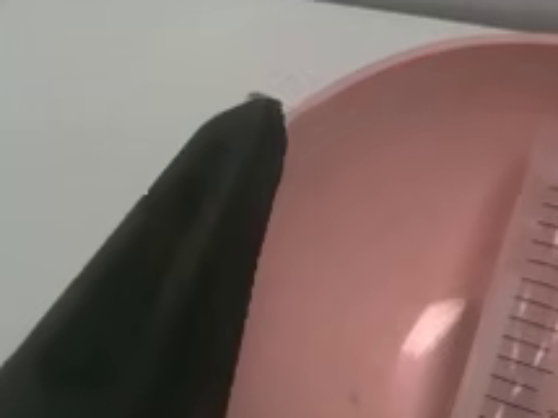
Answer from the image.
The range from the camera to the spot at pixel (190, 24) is 30.9 centimetres.
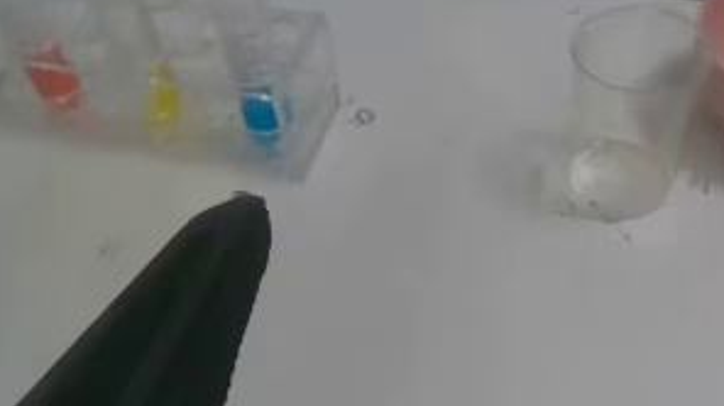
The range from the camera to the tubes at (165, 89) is 53.8 centimetres.
